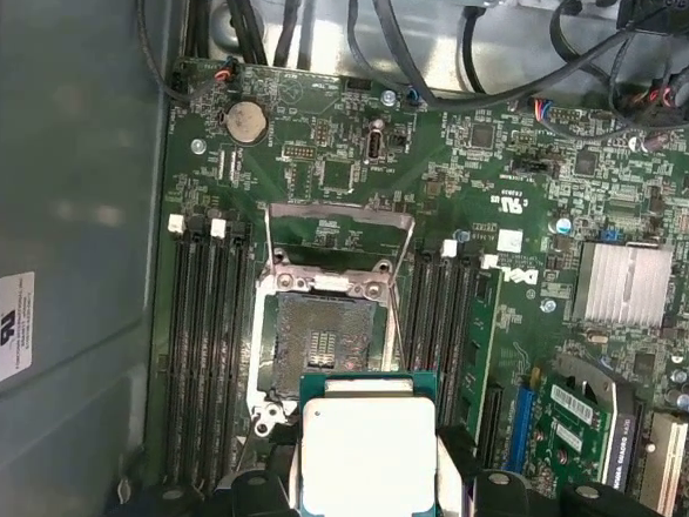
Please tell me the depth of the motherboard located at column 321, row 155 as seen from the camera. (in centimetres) 24.4
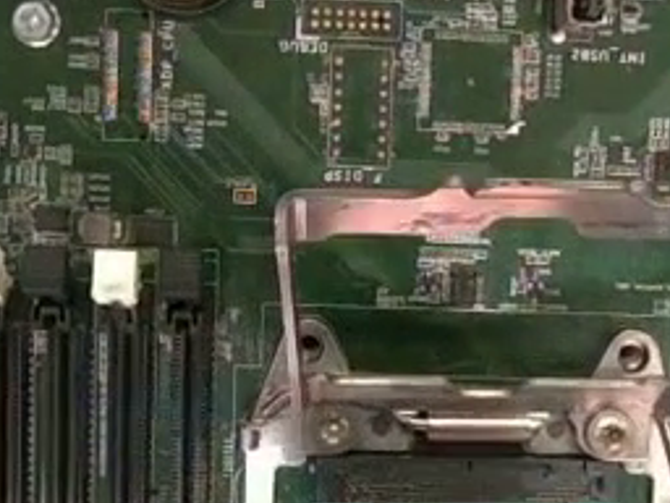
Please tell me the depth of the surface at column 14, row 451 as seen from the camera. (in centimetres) 17.8
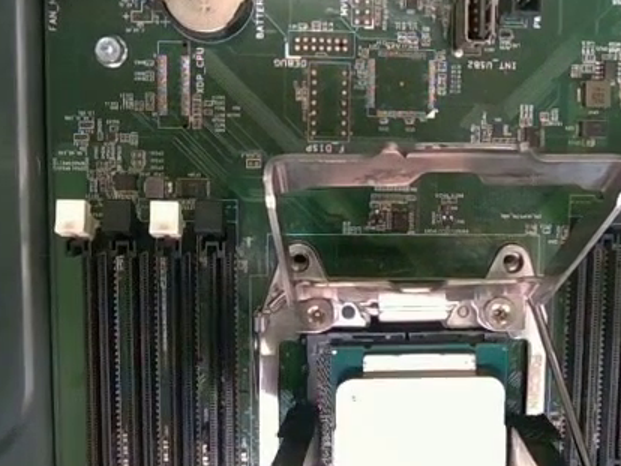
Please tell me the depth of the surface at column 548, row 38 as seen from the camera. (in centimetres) 14.7
